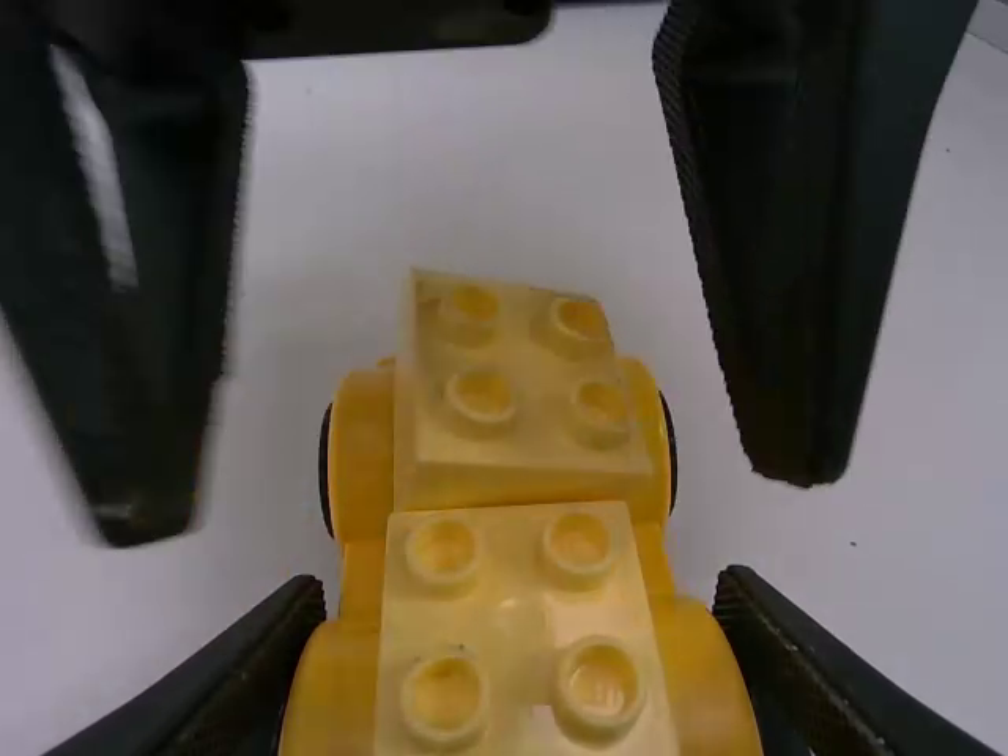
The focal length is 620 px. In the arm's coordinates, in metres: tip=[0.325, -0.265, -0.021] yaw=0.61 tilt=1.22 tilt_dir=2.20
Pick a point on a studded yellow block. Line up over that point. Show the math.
Studded yellow block: pixel (515, 413)
Spot straight below the gripper: (520, 607)
Gap right in the picture ≈ 0.001 m
Gap up in the picture ≈ 0.016 m
Picture right, in the arm's axes = (cos(yaw), sin(yaw)) = (cos(0.61), sin(0.61)) = (0.820, 0.573)
Picture up, in the arm's axes = (-sin(yaw), cos(yaw)) = (-0.573, 0.820)
Move = gap right × picture right + gap up × picture up = 0.001 × (0.820, 0.573) + 0.016 × (-0.573, 0.820) = (-0.008, 0.014) m
New position = tip + move = (0.325, -0.265) + (-0.008, 0.014) = (0.317, -0.251) m
Length of the move = √((-0.008)² + 0.014²) = 0.016 m
Lined up already (within 0.02 m)? 0.016 < 0.02, so yes
